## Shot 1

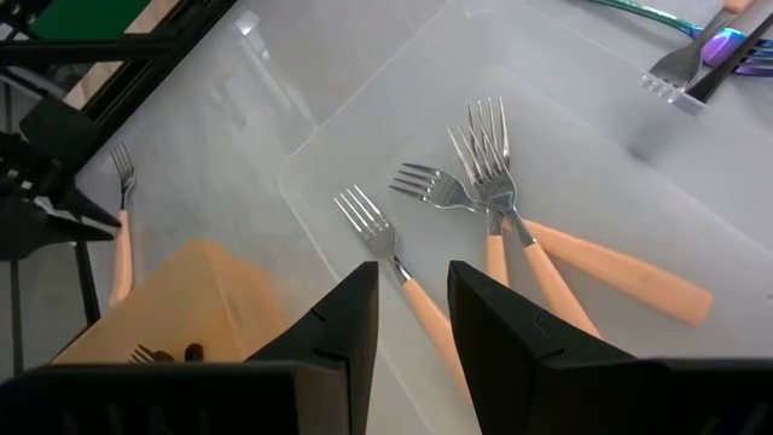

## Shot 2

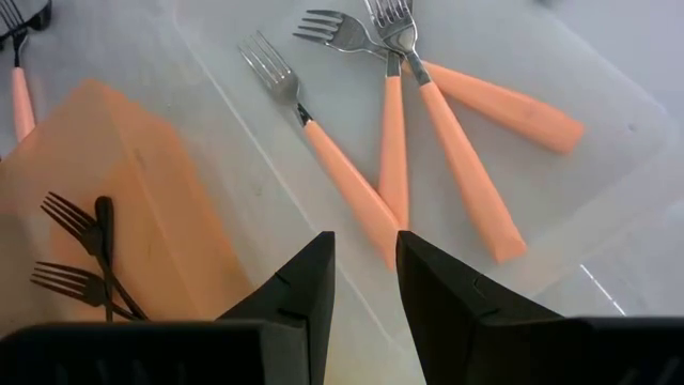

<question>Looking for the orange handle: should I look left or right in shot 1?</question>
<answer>Right</answer>
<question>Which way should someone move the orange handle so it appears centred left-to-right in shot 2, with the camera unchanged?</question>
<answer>Left</answer>
